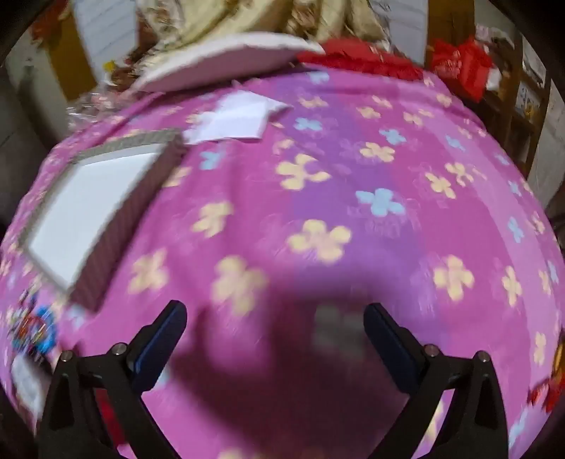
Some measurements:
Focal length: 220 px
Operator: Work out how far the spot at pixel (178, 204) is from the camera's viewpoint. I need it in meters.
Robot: 0.187 meters from the camera.
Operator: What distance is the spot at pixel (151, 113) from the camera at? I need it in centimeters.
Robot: Looks like 38.3 centimeters.
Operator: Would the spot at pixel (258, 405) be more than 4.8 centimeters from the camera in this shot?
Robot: yep
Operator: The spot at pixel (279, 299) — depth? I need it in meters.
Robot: Somewhere near 0.130 meters.
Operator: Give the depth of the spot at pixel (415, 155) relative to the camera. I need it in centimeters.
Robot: The camera is 19.7 centimeters from the spot at pixel (415, 155).
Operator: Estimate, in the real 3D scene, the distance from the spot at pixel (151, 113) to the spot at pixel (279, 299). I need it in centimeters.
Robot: About 50.9 centimeters apart.
